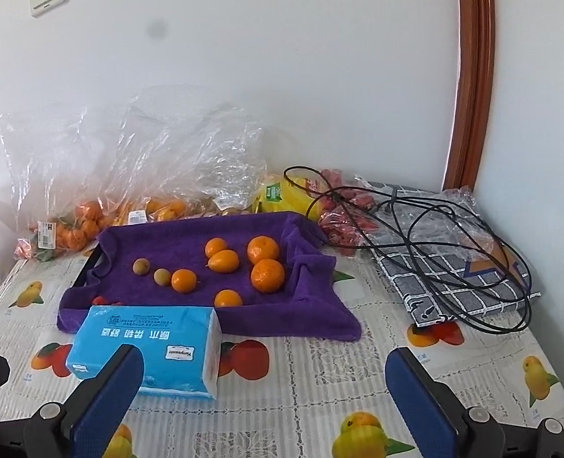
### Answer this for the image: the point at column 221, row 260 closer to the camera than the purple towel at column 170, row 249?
yep

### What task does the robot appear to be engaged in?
Possibly picking up or sorting fruit

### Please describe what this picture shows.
The picture shows a table with a fruit-patterned cover, holding orange and brownish fruits on a purple cloth, a blue package, clear plastic bags of fruit and a loose coil of black cable, with dark gripper fingers visible at the lower edge.

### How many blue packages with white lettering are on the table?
One package

